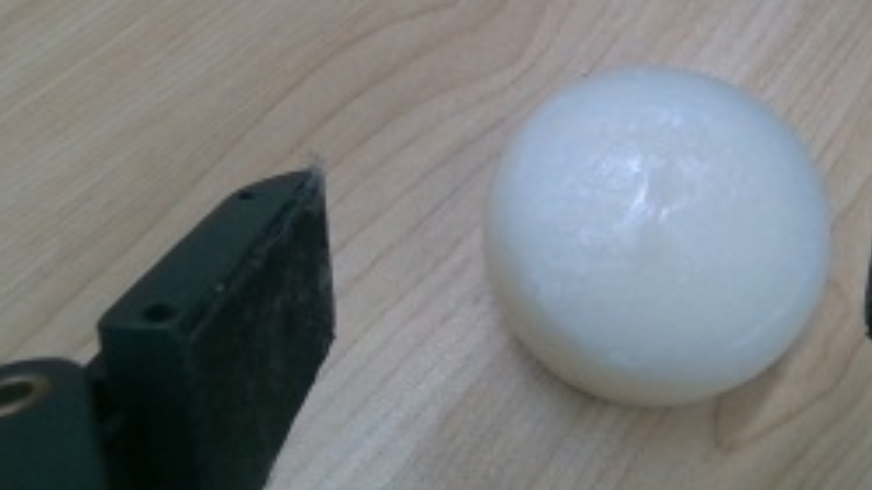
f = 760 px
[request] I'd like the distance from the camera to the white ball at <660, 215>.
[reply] approximately 13.6 centimetres
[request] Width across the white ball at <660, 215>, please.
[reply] approximately 6.3 centimetres
